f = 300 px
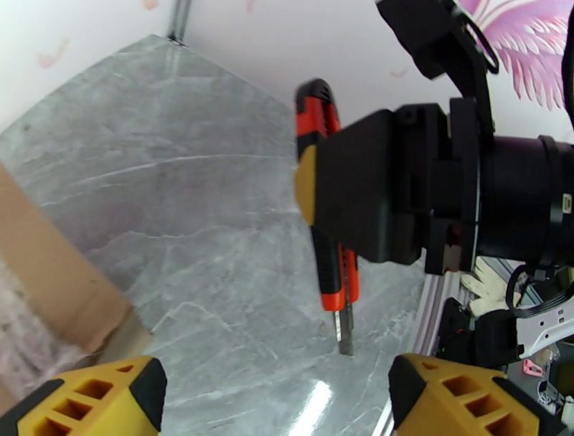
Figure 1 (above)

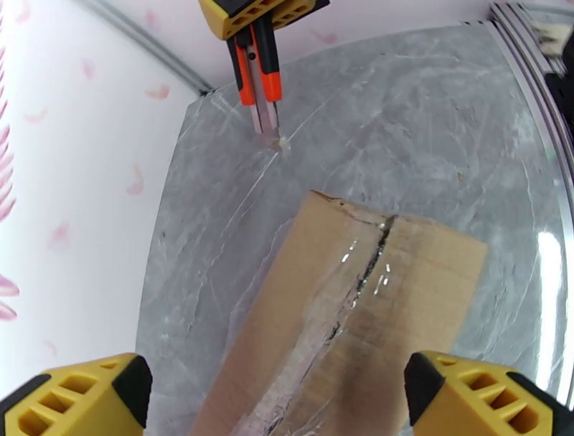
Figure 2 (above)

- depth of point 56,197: 16.5 inches
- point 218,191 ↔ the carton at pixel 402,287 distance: 16.4 inches
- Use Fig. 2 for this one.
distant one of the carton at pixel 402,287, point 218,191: point 218,191
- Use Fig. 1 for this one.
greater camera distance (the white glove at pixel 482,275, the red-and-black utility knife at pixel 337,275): the white glove
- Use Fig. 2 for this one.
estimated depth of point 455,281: 5.5 inches
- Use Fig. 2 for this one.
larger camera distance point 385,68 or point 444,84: point 385,68
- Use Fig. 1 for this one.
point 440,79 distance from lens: 16.1 inches
